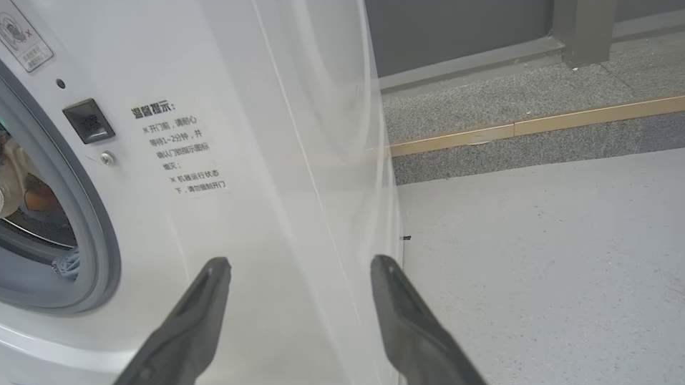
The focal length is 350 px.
Give the depth of the machine near (245, 103) relative to the camera.
A. 15 cm
B. 4 cm
C. 8 cm
A

So which is further, the spot at (0, 285) or the spot at (477, 342)?
A. the spot at (477, 342)
B. the spot at (0, 285)
A

please estimate depth for the spot at (113, 254)
A. 17 cm
B. 12 cm
C. 8 cm
D. 25 cm
D

Range to the spot at (328, 110)?
A. 28 cm
B. 49 cm
A

need distance the machine near (245, 103) to the spot at (477, 342)
A. 93 cm
B. 160 cm
C. 54 cm
C

Which is closer: the spot at (415, 41), the spot at (339, 132)?
A. the spot at (339, 132)
B. the spot at (415, 41)
A

What's the camera depth reading for the spot at (46, 332)?
A. 36 cm
B. 56 cm
A

